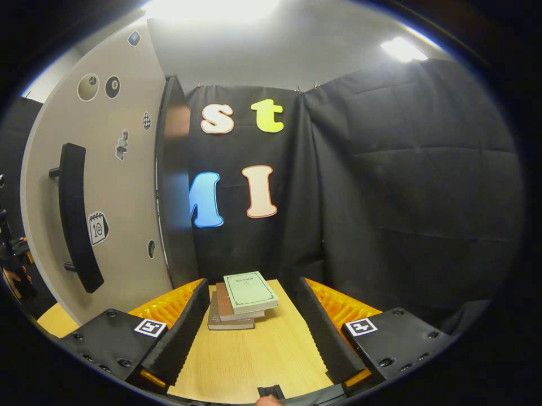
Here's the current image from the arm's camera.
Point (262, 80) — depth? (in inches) 35.8 inches
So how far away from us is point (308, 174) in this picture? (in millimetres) 883 millimetres
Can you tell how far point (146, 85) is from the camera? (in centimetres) 21.5 centimetres
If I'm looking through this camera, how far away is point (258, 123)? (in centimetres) 87.7 centimetres
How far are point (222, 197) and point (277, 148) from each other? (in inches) 15.8 inches
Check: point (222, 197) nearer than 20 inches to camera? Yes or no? no
